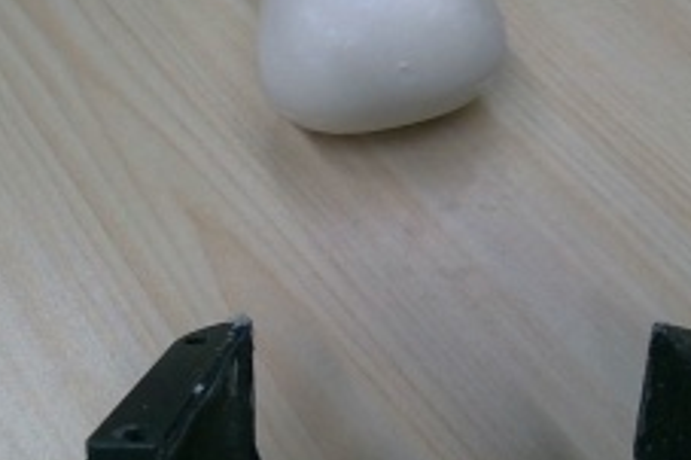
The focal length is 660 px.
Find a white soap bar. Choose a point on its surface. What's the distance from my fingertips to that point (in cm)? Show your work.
Where the fingertips would meet: pixel (434, 355), depth ~ 11.2 cm
White soap bar: pixel (382, 38), depth ~ 12.7 cm
Forward = object depth - fingertip depth = 12.7 - 11.2 = 1.5 cm
Right of the fingertips ~ -0.9 cm
Down from the fingertips ~ -6.0 cm
Straight-line distance = sqrt(forward**2 + right**2 + down**2) = sqrt(1.5**2 + (-0.9)**2 + (-6.0)**2) = 6.2 cm
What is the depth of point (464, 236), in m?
0.14
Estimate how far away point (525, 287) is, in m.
0.14
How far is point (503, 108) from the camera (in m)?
0.15
